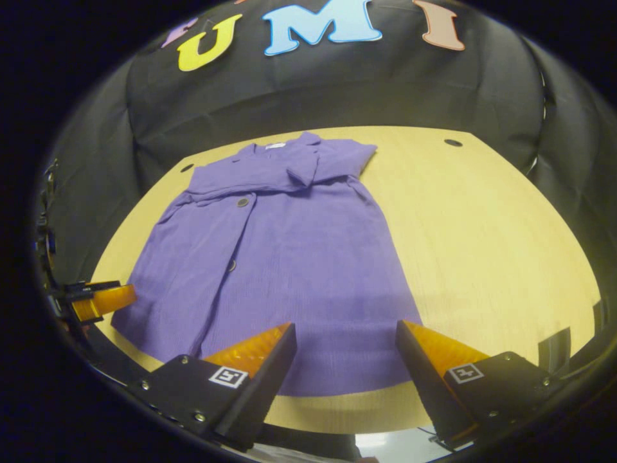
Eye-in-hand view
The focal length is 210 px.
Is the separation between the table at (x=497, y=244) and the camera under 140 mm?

no

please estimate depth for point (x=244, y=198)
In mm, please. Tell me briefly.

Its depth is about 337 mm.

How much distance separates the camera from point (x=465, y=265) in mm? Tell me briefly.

The depth is 182 mm.

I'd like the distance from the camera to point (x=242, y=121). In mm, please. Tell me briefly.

Looks like 605 mm.

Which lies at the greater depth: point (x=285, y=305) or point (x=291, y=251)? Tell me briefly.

It would be point (x=291, y=251).

